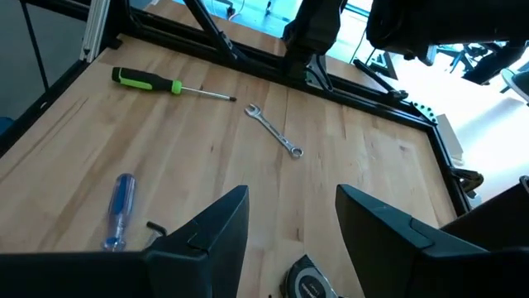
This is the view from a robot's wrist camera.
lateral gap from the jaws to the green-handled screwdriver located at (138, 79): Left 0.229 metres.
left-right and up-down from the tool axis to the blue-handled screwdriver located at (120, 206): Left 0.190 metres, then down 0.120 metres.
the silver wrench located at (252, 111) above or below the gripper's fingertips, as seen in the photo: Above.
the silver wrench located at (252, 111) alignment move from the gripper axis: Left 0.044 metres, then down 0.055 metres.
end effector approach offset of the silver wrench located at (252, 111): 0.408 metres.
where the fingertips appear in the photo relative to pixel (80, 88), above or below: Below.
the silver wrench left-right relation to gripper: Left.
